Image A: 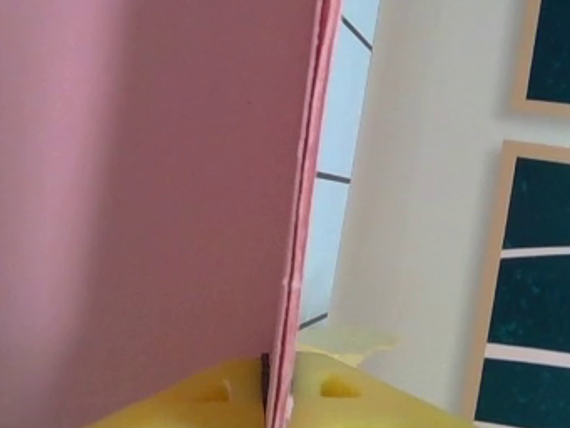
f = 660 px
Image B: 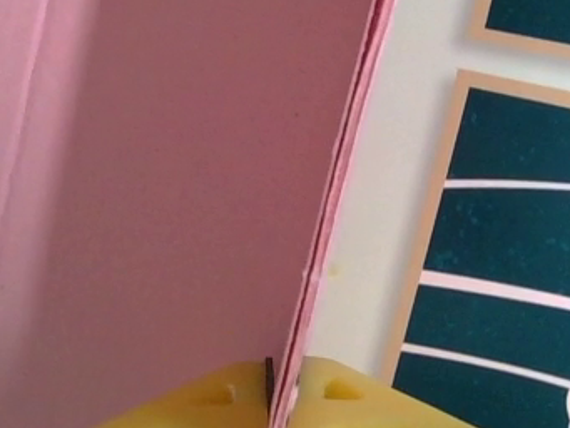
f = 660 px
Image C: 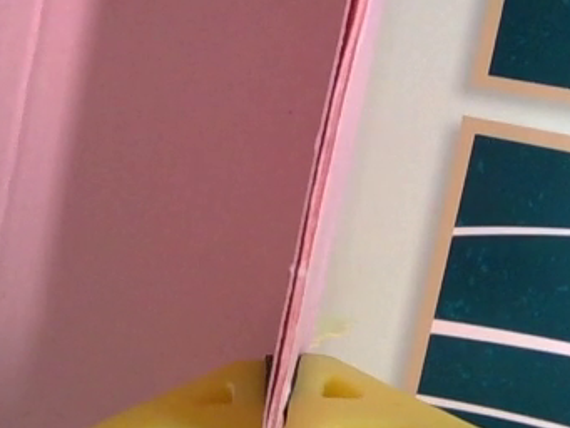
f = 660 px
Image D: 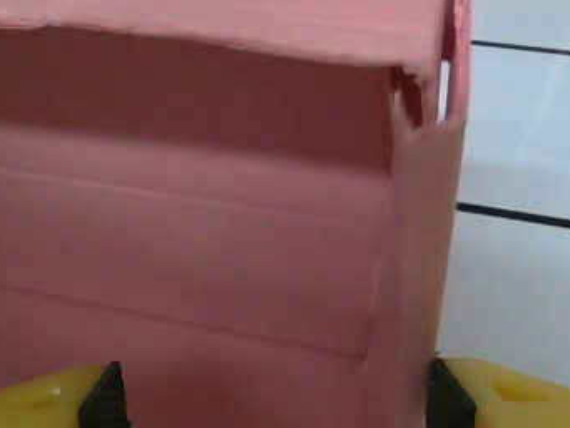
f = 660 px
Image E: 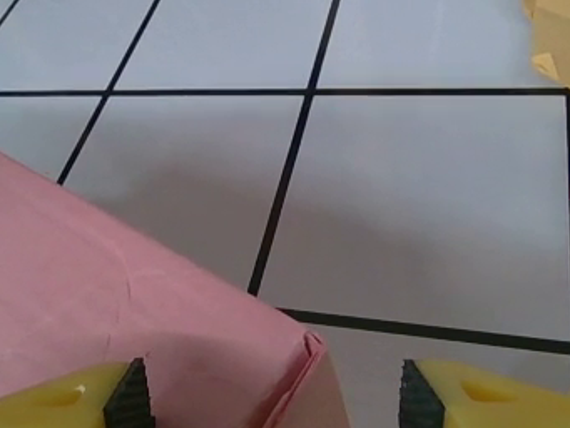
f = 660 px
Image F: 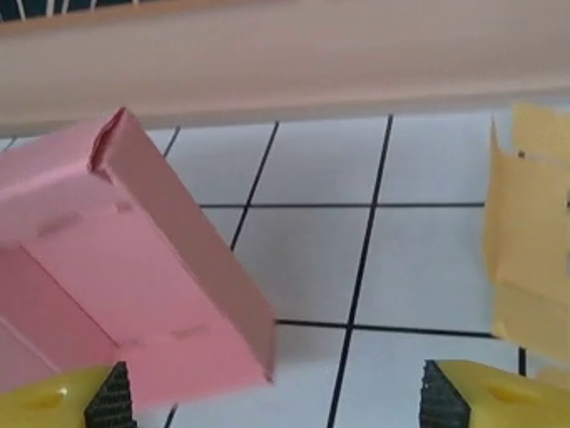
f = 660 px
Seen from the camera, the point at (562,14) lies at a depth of 479 millimetres.
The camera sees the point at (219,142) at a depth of 578 millimetres.
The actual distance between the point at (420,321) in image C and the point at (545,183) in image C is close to 134 millimetres.
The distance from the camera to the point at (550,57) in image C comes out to 463 millimetres.
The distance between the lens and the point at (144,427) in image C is 74 millimetres.
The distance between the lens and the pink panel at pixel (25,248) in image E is 123 millimetres.
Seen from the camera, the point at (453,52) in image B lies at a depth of 476 millimetres.
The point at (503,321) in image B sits 490 millimetres from the camera.
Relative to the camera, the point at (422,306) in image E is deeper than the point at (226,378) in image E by 109 millimetres.
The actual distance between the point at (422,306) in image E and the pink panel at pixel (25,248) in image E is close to 126 millimetres.
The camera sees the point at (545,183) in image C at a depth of 470 millimetres.
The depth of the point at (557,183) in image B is 471 millimetres.
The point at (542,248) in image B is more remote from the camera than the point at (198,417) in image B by 402 millimetres.
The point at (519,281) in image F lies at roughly 390 millimetres from the camera.
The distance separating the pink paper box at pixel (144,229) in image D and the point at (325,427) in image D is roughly 62 millimetres.
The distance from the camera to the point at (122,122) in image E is 291 millimetres.
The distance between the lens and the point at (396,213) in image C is 498 millimetres.
